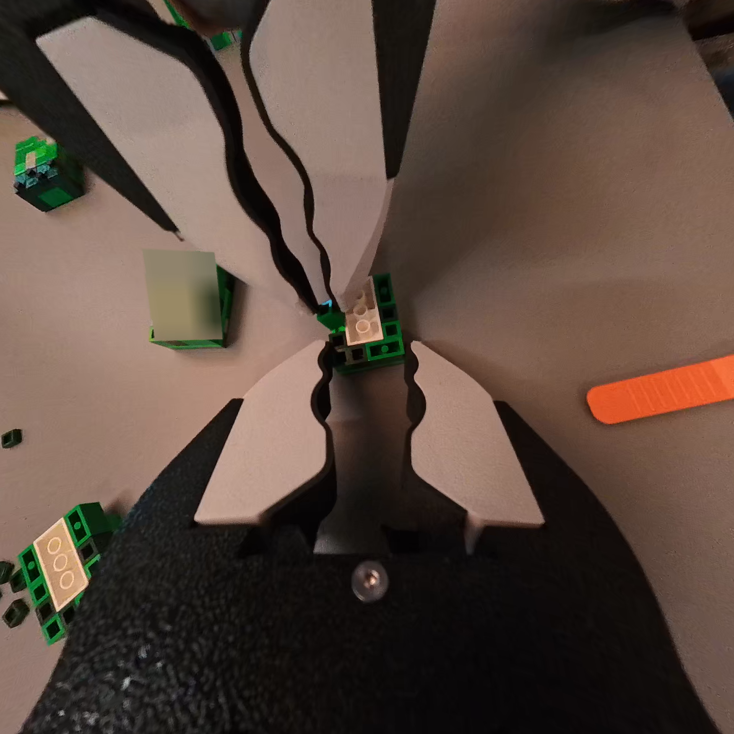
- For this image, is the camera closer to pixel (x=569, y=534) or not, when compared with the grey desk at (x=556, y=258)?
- yes
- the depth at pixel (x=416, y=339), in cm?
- around 14.9 cm
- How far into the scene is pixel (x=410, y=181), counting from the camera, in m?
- around 0.174 m
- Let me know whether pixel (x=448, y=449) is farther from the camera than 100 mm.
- no
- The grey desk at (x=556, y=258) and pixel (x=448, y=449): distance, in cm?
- around 12.4 cm
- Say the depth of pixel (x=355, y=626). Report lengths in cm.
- around 4.5 cm
